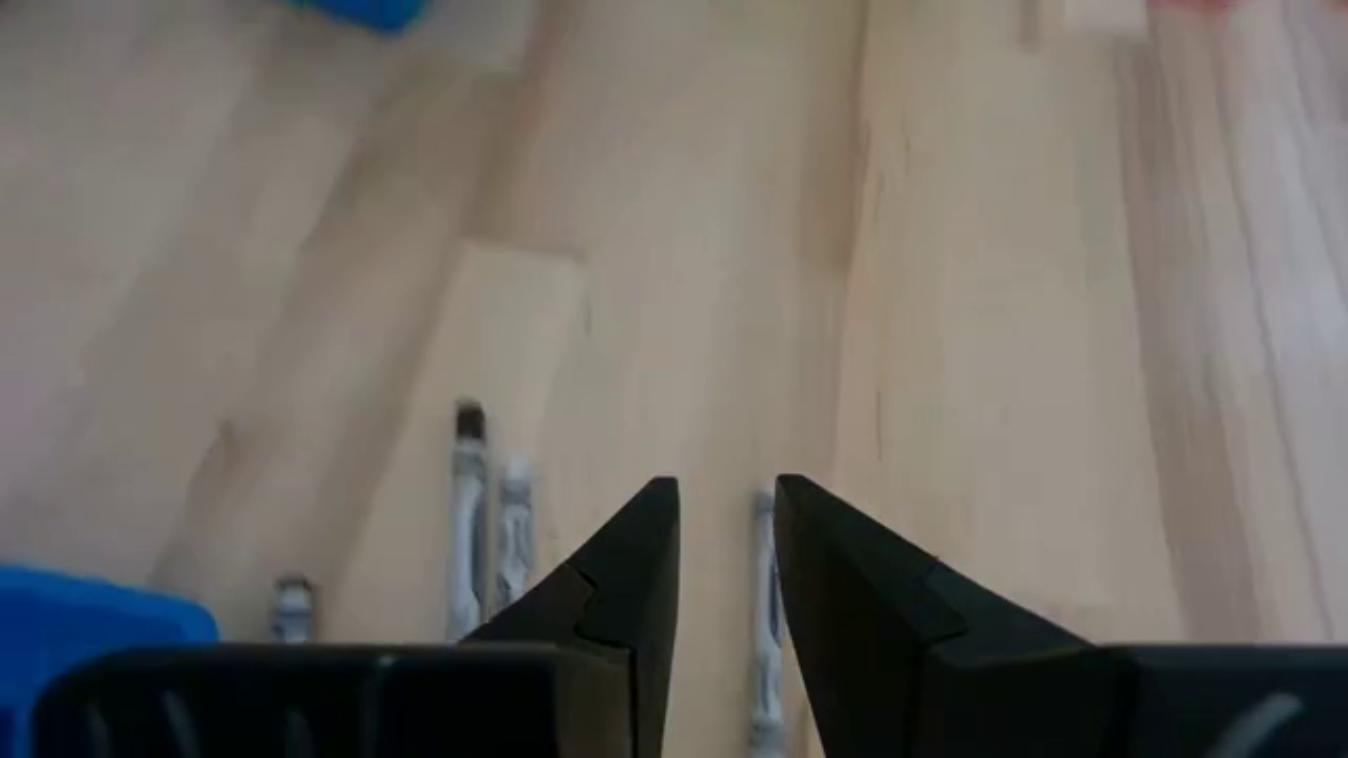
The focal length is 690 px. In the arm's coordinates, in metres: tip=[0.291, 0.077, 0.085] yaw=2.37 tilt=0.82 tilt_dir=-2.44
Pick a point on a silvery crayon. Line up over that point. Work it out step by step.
Silvery crayon: pixel (763, 622)
Where the gripper would land: (671, 593)
Error right in the picture ≈ 0.025 m
Error up in the picture ≈ -0.007 m
Picture right, in the arm's axes = (cos(yaw), sin(yaw)) = (cos(2.37), sin(2.37)) = (-0.717, 0.697)
Picture up, in the arm's axes = (-sin(yaw), cos(yaw)) = (-0.697, -0.717)
Move = error right × picture right + error up × picture up = 0.025 × (-0.717, 0.697) + (-0.007) × (-0.697, -0.717) = (-0.013, 0.022) m
Goal = tip + move = (0.291, 0.077) + (-0.013, 0.022) = (0.278, 0.099) m
Length of the move = √((-0.013)² + 0.022²) = 0.026 m
Lined up already (within 0.02 m)? 0.026 ≥ 0.02, so no
